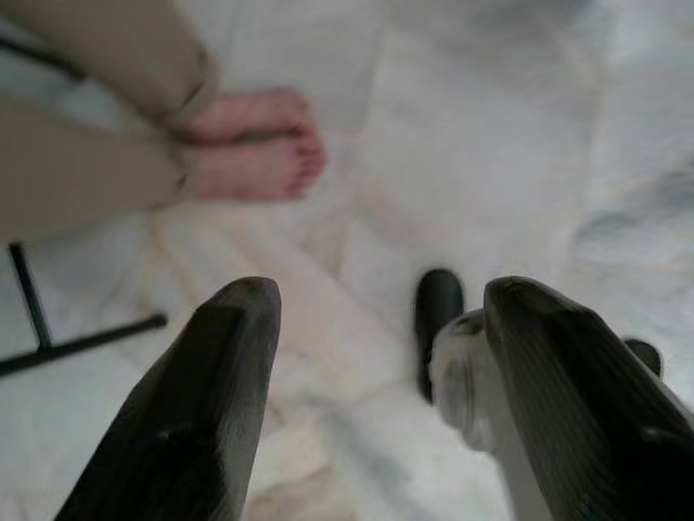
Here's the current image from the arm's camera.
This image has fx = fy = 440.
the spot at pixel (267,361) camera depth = 9 centimetres
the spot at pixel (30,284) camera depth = 54 centimetres
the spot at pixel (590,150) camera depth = 63 centimetres
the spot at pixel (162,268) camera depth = 72 centimetres
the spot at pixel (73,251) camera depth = 79 centimetres
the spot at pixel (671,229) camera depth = 62 centimetres
